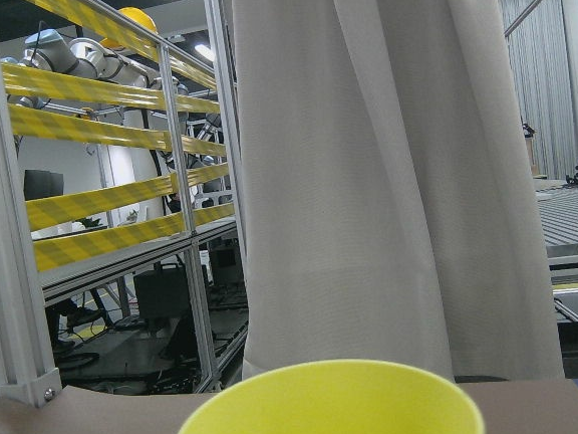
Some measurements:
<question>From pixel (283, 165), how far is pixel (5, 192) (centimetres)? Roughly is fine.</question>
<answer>58 centimeters</answer>
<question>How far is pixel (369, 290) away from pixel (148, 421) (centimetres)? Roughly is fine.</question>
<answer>60 centimeters</answer>
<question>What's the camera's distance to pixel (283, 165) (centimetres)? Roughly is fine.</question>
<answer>89 centimeters</answer>
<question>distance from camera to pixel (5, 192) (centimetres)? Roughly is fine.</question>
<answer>35 centimeters</answer>
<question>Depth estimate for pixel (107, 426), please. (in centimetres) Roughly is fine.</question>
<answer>32 centimeters</answer>
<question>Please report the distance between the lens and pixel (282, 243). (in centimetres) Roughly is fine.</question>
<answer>90 centimeters</answer>
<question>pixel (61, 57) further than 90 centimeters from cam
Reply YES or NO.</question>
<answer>YES</answer>
